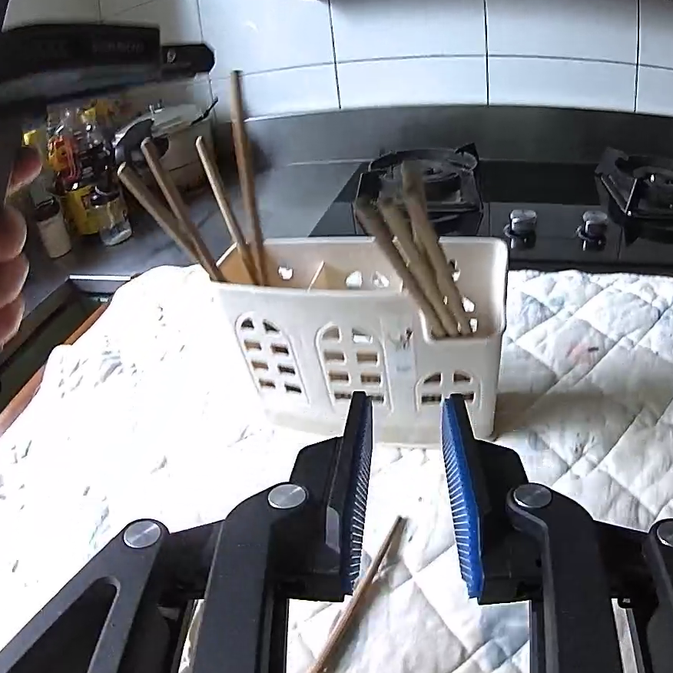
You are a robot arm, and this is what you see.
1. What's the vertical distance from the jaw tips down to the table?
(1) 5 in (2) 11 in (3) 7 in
3
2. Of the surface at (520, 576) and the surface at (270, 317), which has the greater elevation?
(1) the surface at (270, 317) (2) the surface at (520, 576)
2
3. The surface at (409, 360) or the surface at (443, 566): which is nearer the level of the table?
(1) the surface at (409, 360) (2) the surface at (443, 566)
2
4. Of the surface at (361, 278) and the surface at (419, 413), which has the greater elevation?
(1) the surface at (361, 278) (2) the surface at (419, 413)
1
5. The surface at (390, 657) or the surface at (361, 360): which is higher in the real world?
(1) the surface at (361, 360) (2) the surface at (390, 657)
1
